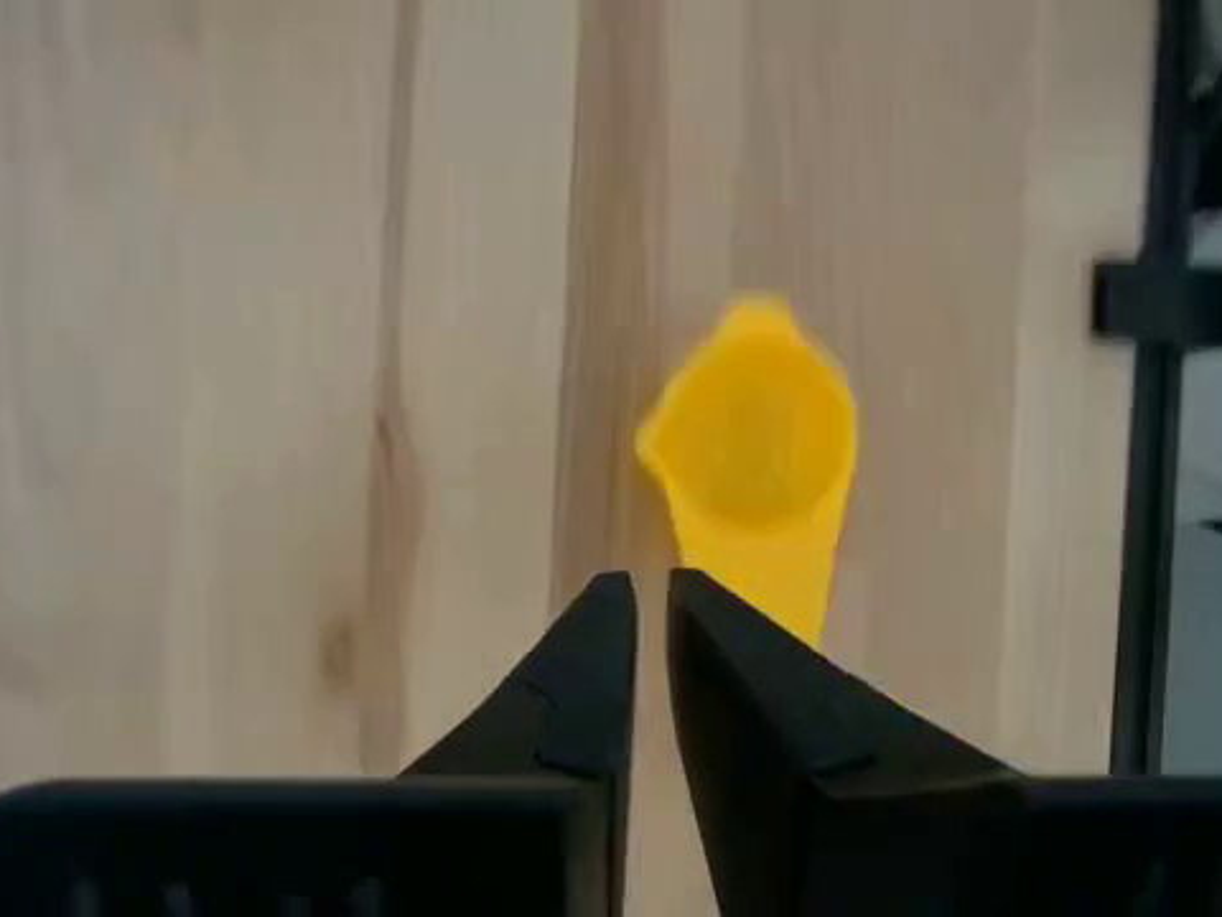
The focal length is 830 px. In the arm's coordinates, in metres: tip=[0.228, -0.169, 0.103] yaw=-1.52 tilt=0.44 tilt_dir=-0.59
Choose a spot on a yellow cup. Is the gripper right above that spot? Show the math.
Yellow cup: pixel (752, 459)
Spot straight below the gripper: (498, 541)
Gap right in the picture ≈ 0.060 m
Gap up in the picture ≈ 0.021 m
Picture right, in the arm's axes = (cos(yaw), sin(yaw)) = (cos(-1.52), sin(-1.52)) = (0.051, -0.999)
Picture up, in the arm's axes = (-sin(yaw), cos(yaw)) = (0.999, 0.051)
Move = gap right × picture right + gap up × picture up = 0.060 × (0.051, -0.999) + 0.021 × (0.999, 0.051) = (0.024, -0.059) m
Target = tip + move = (0.228, -0.169) + (0.024, -0.059) = (0.252, -0.228) m
Distance to move = √(0.024² + (-0.059)²) = 0.064 m
Lined up (within 0.02 m)? 0.064 ≥ 0.02, so no
